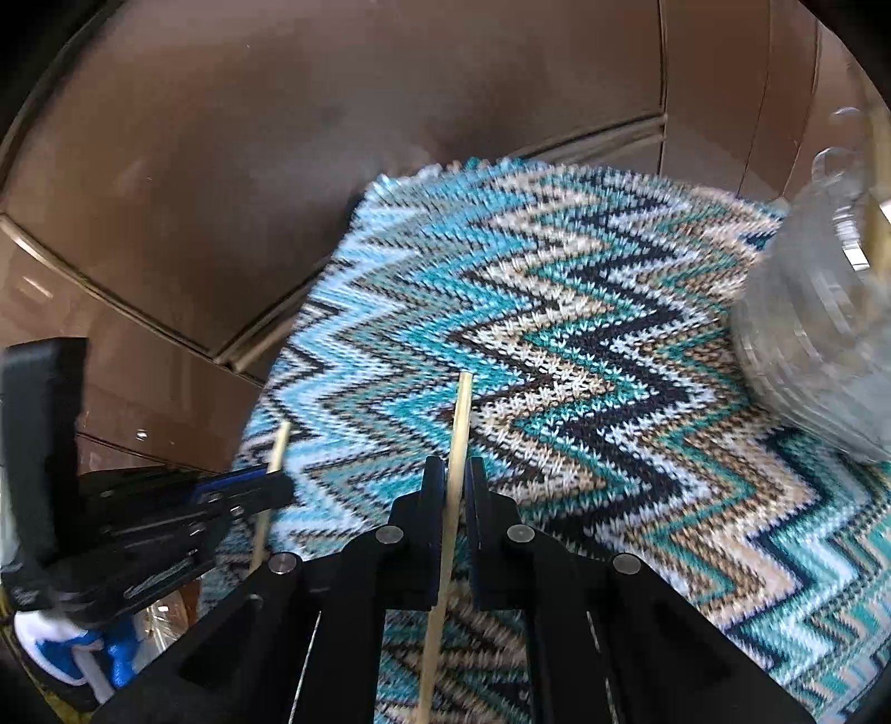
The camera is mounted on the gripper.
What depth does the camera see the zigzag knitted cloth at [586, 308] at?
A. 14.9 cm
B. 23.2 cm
A
